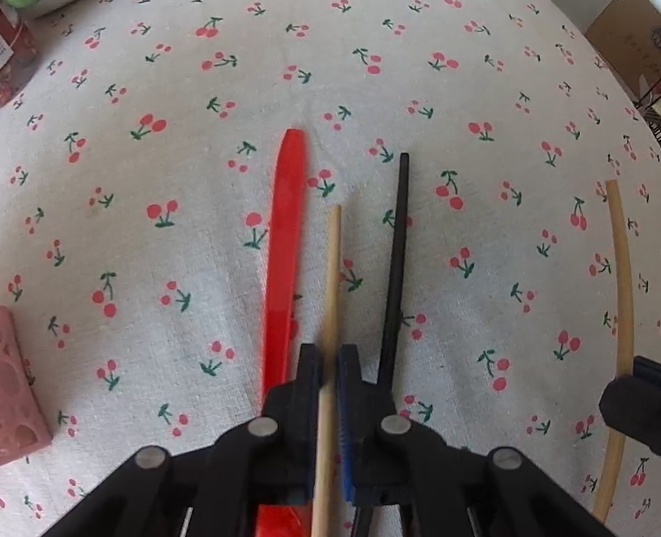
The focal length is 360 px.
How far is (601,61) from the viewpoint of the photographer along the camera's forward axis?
18.1 centimetres

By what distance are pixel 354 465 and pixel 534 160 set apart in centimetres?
16.0

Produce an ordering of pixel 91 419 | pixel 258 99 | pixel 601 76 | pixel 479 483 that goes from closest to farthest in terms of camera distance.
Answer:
pixel 479 483, pixel 91 419, pixel 258 99, pixel 601 76

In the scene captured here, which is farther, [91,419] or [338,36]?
[338,36]

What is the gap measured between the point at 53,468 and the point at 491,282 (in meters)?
0.209

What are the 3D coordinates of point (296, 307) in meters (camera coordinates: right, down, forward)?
(-0.012, 0.014, 0.131)

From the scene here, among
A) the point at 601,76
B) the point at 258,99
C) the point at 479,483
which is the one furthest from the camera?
the point at 601,76

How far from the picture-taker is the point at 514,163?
152 millimetres

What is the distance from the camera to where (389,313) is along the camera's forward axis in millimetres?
131

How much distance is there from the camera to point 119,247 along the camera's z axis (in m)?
0.129

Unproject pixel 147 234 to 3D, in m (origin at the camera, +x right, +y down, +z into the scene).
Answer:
(-0.073, -0.014, 0.131)

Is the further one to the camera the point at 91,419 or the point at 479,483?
the point at 91,419

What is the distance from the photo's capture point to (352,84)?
0.152 metres

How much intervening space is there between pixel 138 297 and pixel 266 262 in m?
0.053

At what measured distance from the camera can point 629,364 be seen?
0.085 metres

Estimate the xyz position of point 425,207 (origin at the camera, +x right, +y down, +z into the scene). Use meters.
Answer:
(0.039, -0.025, 0.144)

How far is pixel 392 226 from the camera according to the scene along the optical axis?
141 millimetres

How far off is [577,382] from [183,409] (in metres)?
0.170

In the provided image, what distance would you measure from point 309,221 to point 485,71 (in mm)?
130

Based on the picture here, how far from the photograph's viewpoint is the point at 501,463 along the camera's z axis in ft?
0.209

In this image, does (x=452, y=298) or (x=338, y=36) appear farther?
(x=338, y=36)

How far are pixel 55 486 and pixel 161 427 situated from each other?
0.072 m

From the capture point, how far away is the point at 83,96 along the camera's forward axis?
13.9 centimetres
